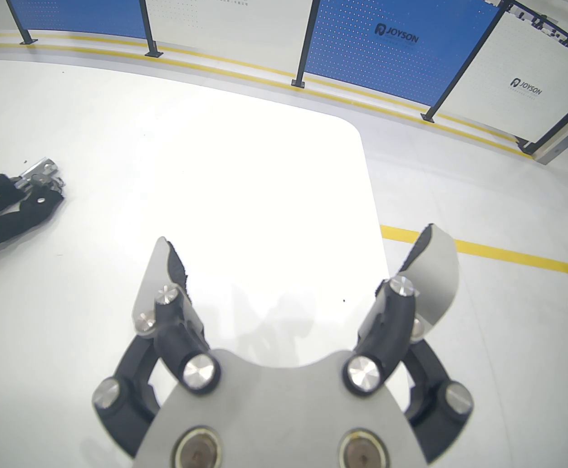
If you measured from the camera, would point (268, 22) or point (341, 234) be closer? Point (341, 234).
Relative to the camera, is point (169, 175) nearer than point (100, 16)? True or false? True.
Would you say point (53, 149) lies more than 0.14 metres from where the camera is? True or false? True.
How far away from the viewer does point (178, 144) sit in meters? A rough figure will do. 0.30 metres.
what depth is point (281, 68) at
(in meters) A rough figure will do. 1.95 metres.
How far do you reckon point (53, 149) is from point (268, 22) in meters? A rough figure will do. 2.15 metres.
